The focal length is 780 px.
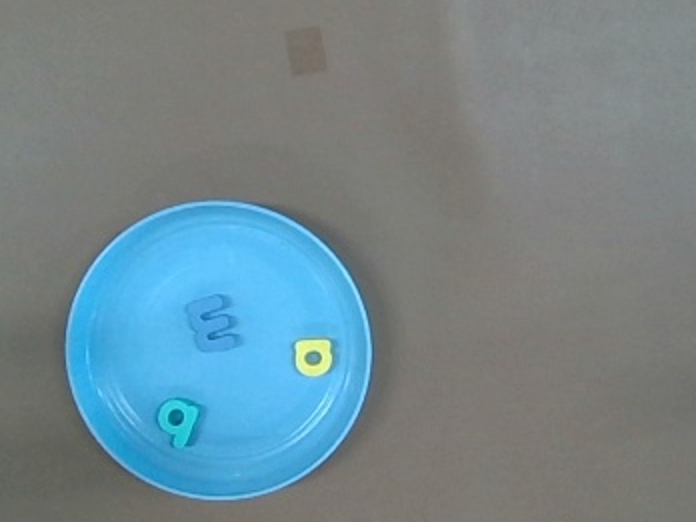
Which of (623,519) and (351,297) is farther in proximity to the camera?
(623,519)

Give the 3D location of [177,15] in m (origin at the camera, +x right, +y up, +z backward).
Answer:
(-0.112, 0.162, -0.508)

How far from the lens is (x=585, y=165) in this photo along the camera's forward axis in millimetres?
521

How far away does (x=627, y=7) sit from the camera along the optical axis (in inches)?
20.09

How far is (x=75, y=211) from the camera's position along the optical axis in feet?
1.707

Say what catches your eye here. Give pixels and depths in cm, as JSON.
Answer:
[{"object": "blue plate", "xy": [123, 315], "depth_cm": 52.0}]

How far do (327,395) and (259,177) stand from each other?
0.154 metres

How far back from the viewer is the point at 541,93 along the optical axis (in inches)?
20.30

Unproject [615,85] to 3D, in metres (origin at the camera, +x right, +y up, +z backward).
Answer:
(0.179, 0.118, -0.516)

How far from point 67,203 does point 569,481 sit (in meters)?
0.395

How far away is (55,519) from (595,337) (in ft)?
1.298

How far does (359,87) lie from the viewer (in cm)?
51.4

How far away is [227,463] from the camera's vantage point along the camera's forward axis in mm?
529

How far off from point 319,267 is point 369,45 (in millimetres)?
151

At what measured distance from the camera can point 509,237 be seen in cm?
52.5

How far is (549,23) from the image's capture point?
1.676 ft
